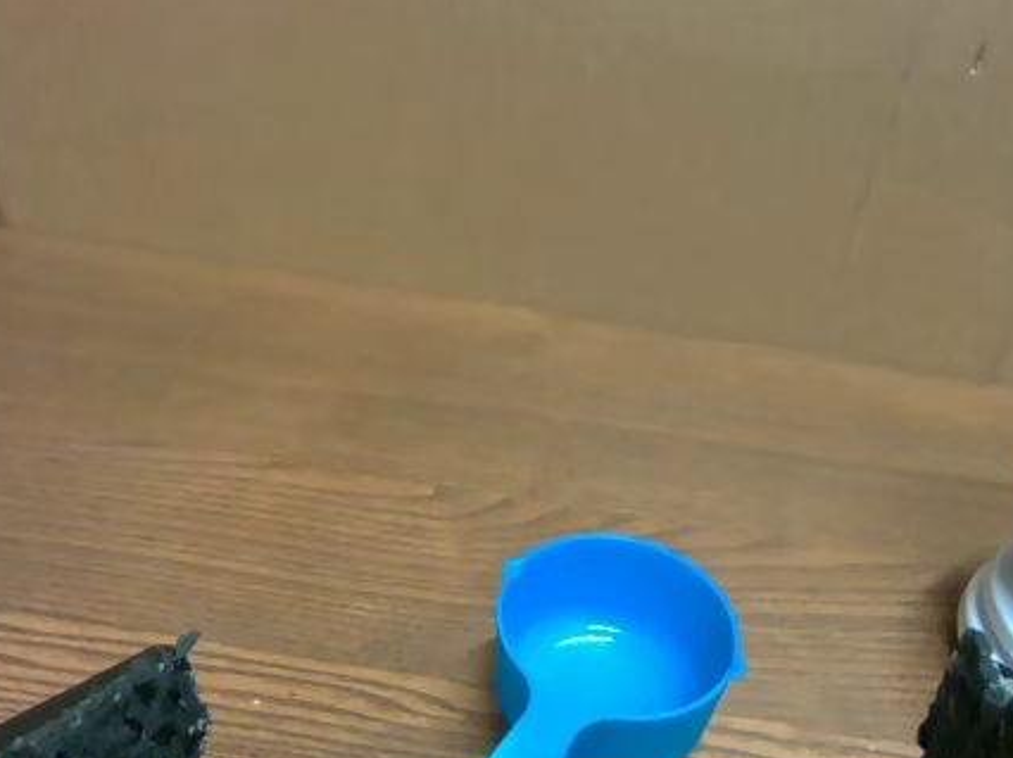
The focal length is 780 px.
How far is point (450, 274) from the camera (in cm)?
60.8
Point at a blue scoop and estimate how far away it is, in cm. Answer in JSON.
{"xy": [621, 661], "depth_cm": 30.7}
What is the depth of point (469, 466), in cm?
42.1
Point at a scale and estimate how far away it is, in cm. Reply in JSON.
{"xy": [1002, 609], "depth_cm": 32.1}
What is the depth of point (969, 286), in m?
0.589
